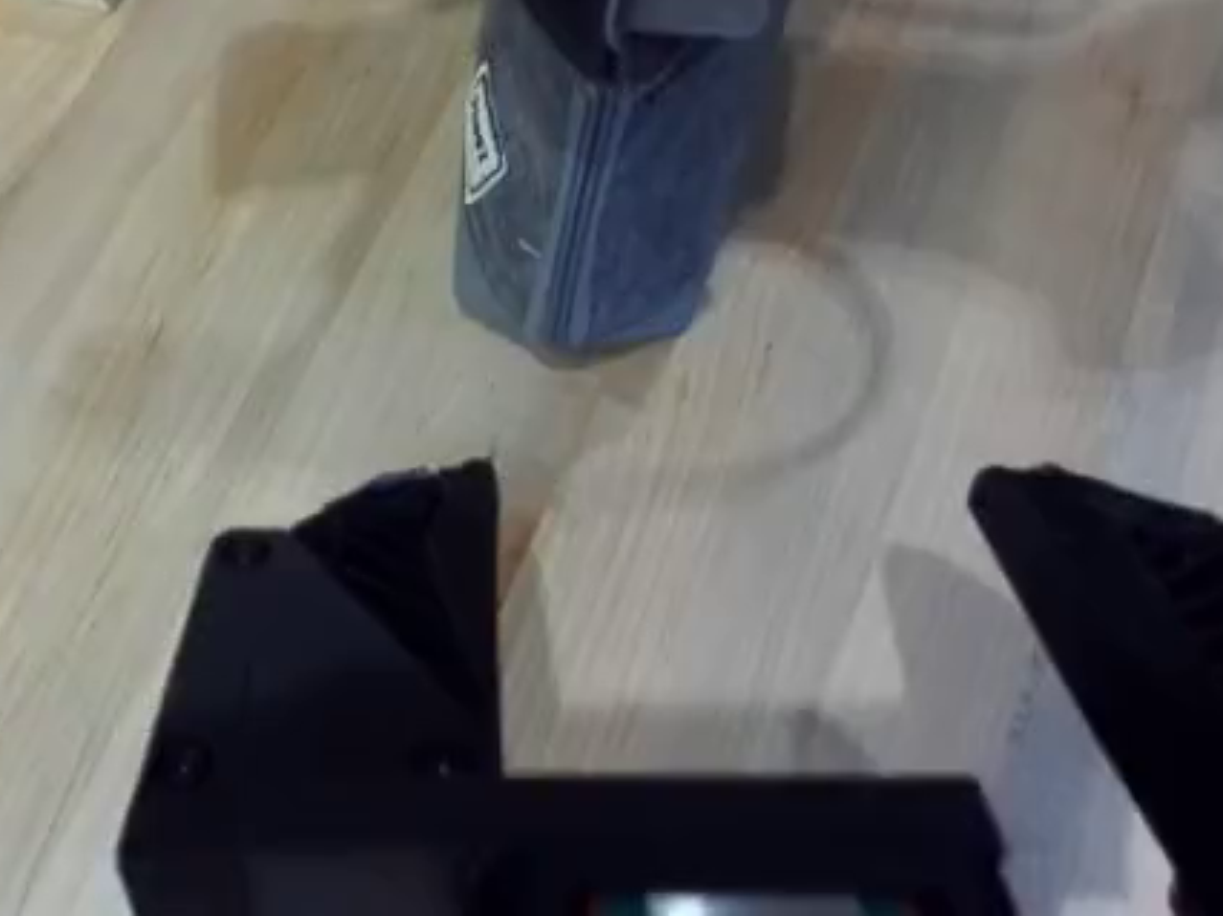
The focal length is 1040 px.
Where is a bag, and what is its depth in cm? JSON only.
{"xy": [627, 50], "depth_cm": 21.9}
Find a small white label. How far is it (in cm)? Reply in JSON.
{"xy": [486, 165], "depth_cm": 30.0}
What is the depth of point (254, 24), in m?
0.392
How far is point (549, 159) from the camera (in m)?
0.264
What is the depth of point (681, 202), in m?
0.287
